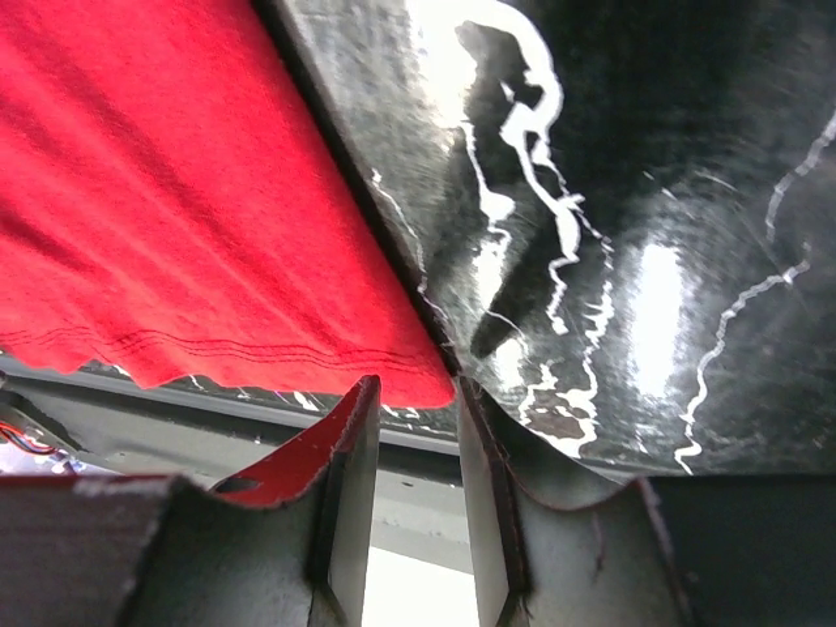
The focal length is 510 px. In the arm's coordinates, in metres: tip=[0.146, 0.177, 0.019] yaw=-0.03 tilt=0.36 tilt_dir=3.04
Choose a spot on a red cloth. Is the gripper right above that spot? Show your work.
Red cloth: at (184, 235)
Where the gripper would land: (423, 371)
Offset right in the image ≈ -0.070 m
Offset up in the image ≈ 0.034 m
Image right, in the arm's axes = (cos(yaw), sin(yaw)) = (cos(-0.03), sin(-0.03)) = (1.000, -0.030)
Image up, in the arm's axes = (-sin(yaw), cos(yaw)) = (0.030, 1.000)
Move = offset right × image right + offset up × image up = -0.070 × (1.000, -0.030) + 0.034 × (0.030, 1.000) = (-0.069, 0.036) m
Target = tip + move = (0.146, 0.177) + (-0.069, 0.036) = (0.077, 0.213) m
Length of the move = √((-0.069)² + 0.036²) = 0.078 m
Lined up (within 0.02 m)? 0.078 ≥ 0.02, so no
